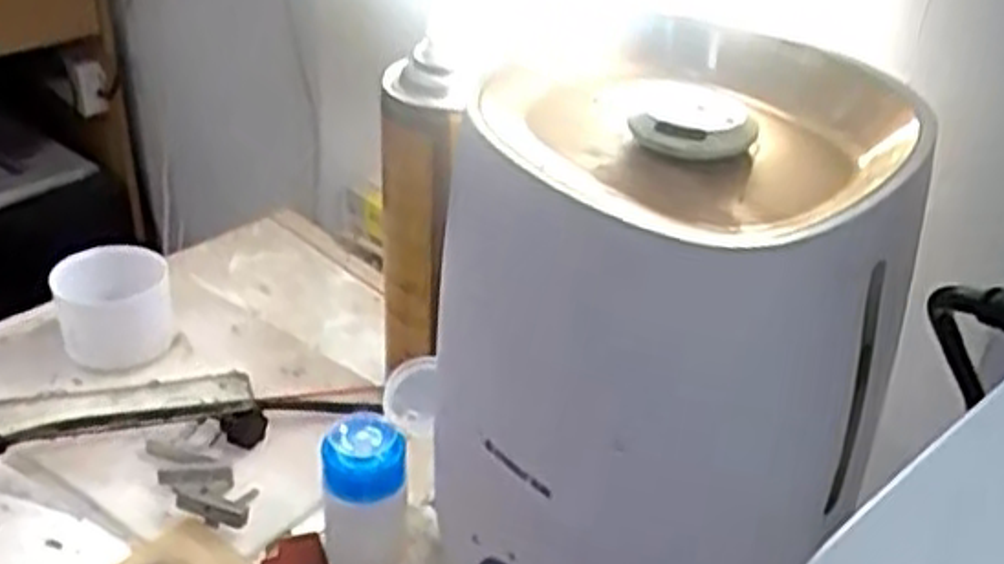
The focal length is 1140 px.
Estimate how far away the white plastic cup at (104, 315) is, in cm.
68.3
